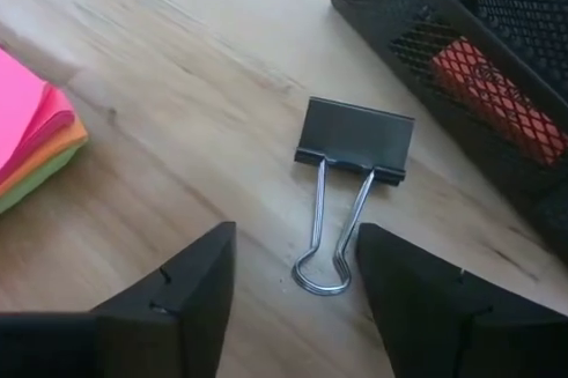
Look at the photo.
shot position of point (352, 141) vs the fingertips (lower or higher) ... Higher
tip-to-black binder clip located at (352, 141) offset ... Right: 0.017m; up: 0.024m; forward: 0.017m
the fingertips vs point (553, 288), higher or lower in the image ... Higher
